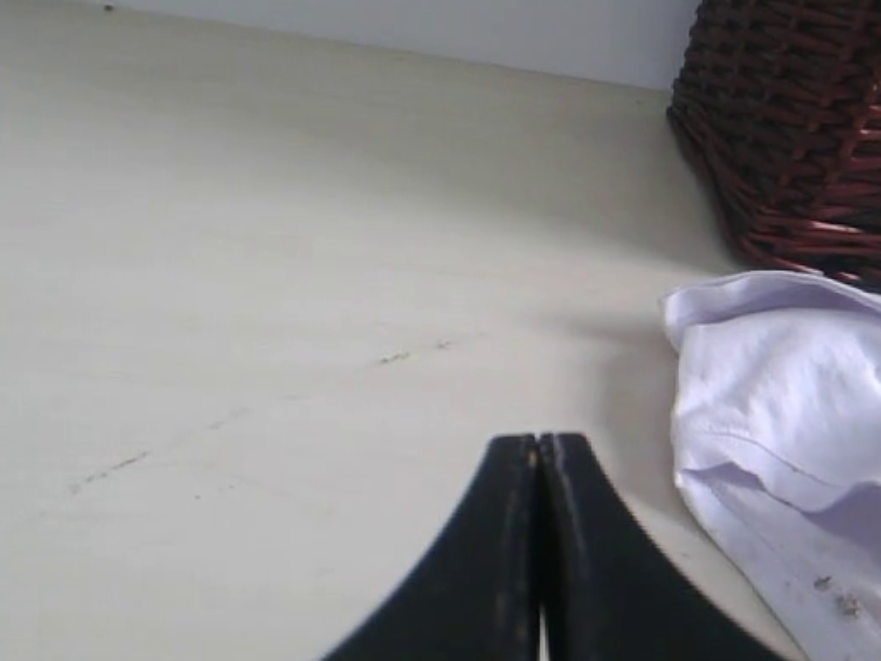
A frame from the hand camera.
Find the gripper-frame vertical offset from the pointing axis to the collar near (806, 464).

Down: 5.3 inches

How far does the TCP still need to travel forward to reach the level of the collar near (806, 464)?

Approx. 8.4 inches

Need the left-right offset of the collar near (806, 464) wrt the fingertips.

Right: 4.7 inches

